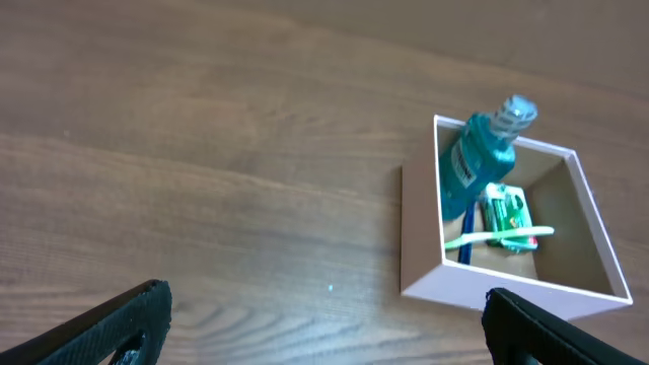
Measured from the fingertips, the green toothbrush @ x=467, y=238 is 355 mm away.
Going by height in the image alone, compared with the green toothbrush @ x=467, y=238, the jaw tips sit lower.
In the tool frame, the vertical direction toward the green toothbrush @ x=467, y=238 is down.
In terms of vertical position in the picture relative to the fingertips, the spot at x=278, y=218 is further up.
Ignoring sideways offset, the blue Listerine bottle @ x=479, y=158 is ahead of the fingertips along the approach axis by 247 mm.
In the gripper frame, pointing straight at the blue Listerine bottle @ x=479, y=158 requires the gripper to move down.
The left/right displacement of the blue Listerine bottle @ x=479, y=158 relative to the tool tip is 160 mm to the right.
